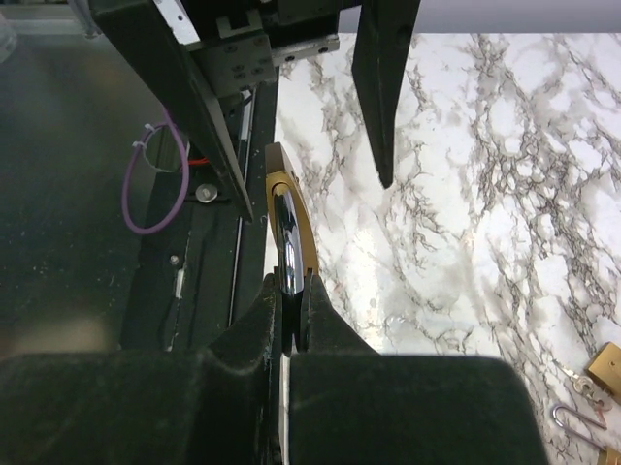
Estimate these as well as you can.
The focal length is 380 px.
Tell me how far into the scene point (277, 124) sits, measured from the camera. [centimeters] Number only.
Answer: 57.9
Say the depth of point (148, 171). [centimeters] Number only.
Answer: 54.1
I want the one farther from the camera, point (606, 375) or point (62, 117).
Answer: point (62, 117)
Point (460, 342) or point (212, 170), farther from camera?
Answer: point (212, 170)
